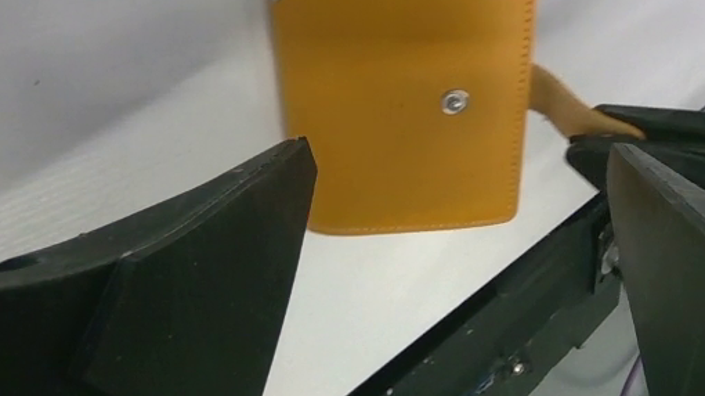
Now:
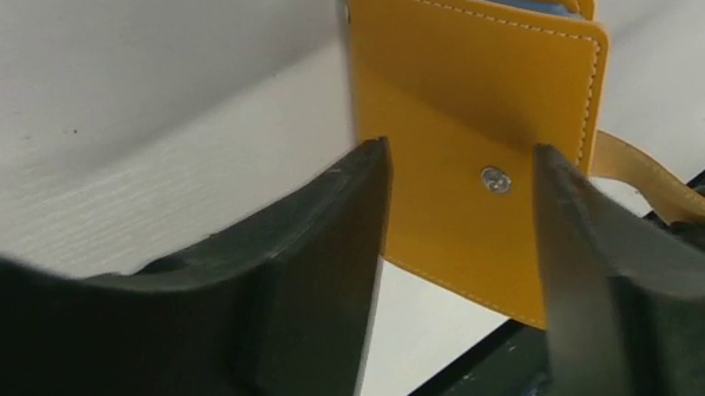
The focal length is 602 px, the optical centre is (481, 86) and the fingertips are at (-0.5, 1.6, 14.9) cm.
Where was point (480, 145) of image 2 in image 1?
[434, 74]
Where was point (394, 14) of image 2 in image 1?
out of view
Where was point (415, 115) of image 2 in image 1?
[358, 68]
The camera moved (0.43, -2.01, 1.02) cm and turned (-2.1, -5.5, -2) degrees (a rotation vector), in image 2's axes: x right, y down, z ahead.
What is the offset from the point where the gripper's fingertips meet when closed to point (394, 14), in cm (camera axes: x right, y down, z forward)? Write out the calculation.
Match in image 1: out of view, so can't triangulate
Estimated depth ≈ 16.4 cm
Right of the camera = (x - centre x) × depth / focal length = (394 - 481) × 16.4 / 602 = -2.4 cm
Down from the camera = (y - centre y) × depth / focal length = (14 - 86) × 16.4 / 602 = -2.0 cm
Offset = (right, down, depth) - fingertips = (-2.4, -2.0, 16.4) - (-0.5, 1.6, 14.9) = (-1.9, -3.6, 1.5) cm
Is that point where the fingertips would close? no
